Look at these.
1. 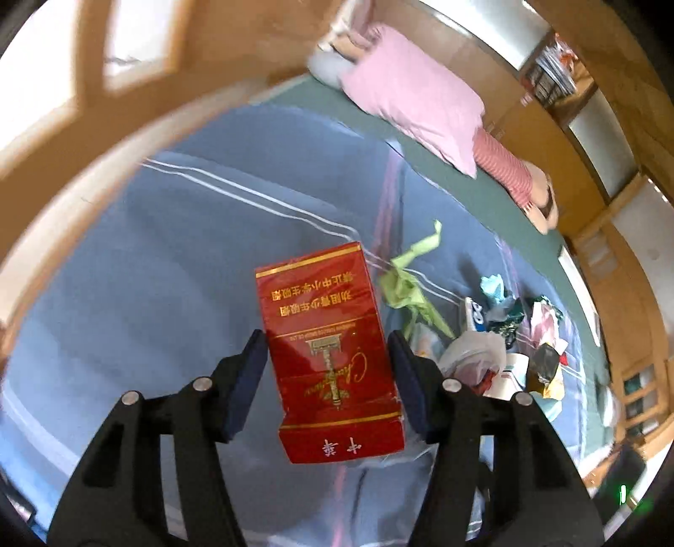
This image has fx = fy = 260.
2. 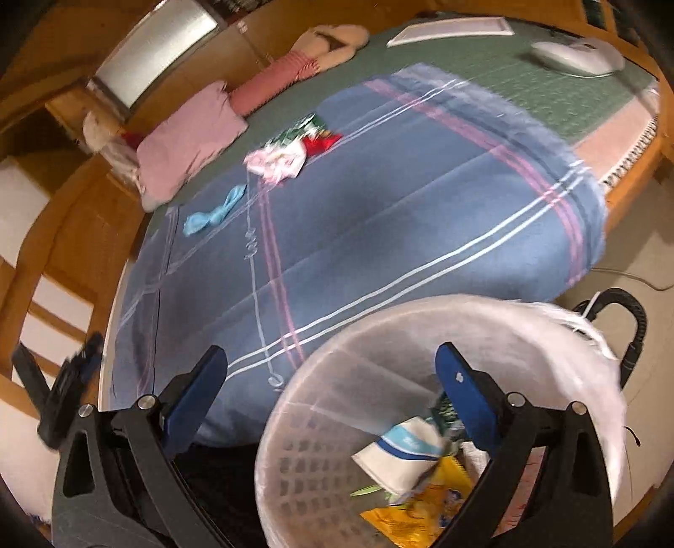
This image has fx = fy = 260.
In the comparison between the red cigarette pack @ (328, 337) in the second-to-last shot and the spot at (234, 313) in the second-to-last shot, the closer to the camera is the red cigarette pack @ (328, 337) in the second-to-last shot.
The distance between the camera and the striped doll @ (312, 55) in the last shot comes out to 78.4 centimeters.
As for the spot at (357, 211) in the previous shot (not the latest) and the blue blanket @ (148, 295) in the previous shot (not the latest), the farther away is the spot at (357, 211) in the previous shot (not the latest).
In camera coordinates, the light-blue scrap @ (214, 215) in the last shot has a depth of 47.7 centimeters.
